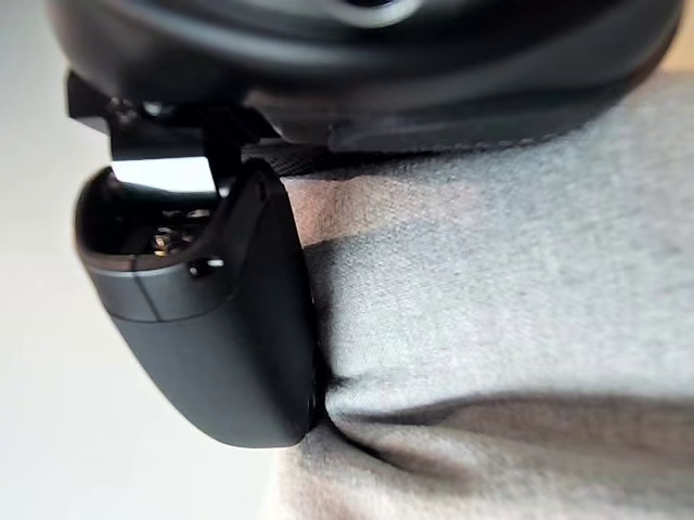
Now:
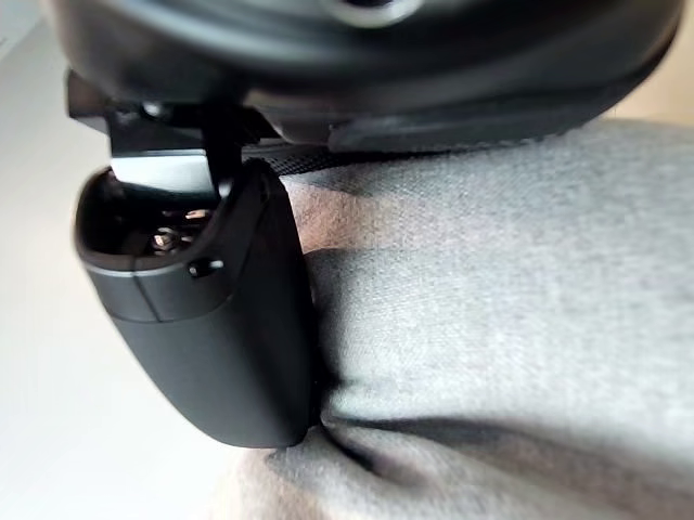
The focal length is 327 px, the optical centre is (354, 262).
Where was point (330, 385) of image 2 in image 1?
on the gripper
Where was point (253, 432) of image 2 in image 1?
on the gripper
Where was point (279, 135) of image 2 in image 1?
on the gripper
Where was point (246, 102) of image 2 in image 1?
on the gripper
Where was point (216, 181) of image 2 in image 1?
on the gripper
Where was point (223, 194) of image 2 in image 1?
on the gripper
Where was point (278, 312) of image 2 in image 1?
on the gripper
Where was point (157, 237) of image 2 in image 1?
on the gripper
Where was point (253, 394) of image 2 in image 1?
on the gripper
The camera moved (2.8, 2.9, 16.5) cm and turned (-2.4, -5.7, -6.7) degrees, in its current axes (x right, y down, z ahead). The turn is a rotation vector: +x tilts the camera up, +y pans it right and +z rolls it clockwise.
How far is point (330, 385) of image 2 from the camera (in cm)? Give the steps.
In image 1: it moves with the camera, so can't triangulate
Depth ≈ 8.1 cm
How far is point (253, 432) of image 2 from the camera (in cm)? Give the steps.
In image 1: it moves with the camera, so can't triangulate
Depth ≈ 7.5 cm
